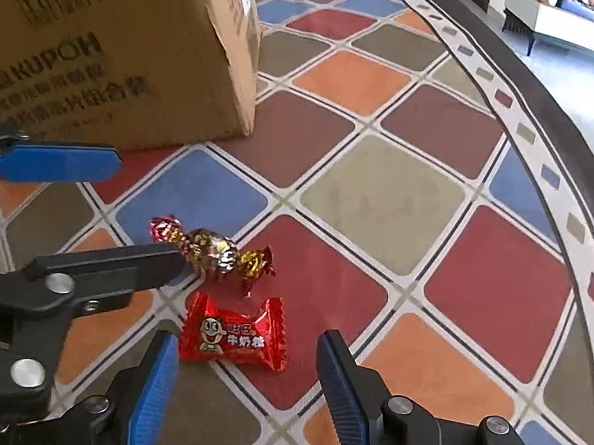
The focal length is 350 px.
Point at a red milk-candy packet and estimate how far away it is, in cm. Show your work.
Position in the image: (233, 335)
Endpoints: (185, 322), (285, 335)
Span in pixels = √((285 − 185)² + (335 − 322)²) = 101 px
Actual span ≈ 4.0 cm
Depth = focal length × actual span ÷ span in pixels = 350 × 4.0 ÷ 101 = 13.9 cm
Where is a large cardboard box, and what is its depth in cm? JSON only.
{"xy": [106, 42], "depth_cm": 14.3}
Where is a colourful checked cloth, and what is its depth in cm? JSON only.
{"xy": [383, 193], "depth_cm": 16.5}
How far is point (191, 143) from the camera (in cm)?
21.2
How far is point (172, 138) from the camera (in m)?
0.208
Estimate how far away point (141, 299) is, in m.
0.160
